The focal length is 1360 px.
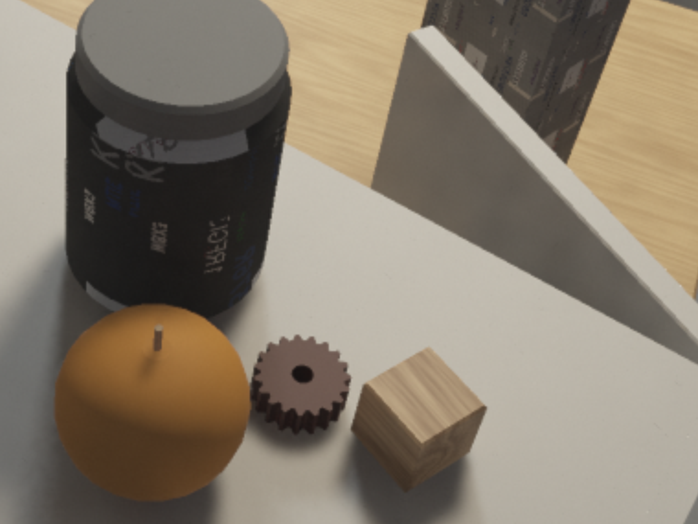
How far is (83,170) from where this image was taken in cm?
44.1

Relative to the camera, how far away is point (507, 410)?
490 mm

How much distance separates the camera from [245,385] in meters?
0.428

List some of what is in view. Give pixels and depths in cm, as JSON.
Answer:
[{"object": "gear", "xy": [300, 385], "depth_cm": 46.8}, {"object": "jar", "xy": [173, 142], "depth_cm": 42.0}]

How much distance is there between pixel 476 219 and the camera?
622 mm

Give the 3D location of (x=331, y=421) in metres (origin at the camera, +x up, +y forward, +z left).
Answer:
(-0.055, 0.474, 0.006)

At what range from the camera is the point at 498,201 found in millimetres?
602

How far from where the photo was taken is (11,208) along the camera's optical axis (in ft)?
1.684

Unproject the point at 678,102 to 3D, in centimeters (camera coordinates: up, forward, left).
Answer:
(9.9, 85.7, -20.3)

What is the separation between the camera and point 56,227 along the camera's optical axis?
0.511m

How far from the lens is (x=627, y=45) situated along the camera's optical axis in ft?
2.908
